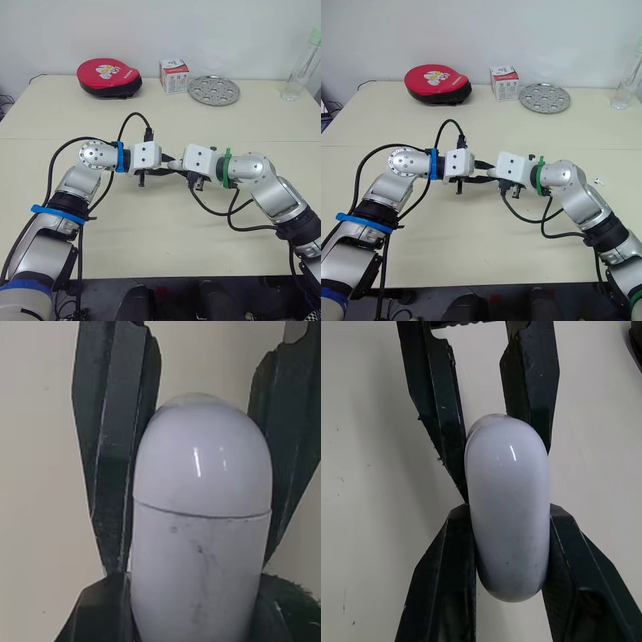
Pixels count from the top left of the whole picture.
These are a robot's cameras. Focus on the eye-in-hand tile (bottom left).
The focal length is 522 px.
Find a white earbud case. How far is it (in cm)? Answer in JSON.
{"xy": [199, 546], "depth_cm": 7.5}
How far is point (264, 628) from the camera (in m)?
0.076
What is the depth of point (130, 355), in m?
0.094
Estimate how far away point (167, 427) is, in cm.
7.9
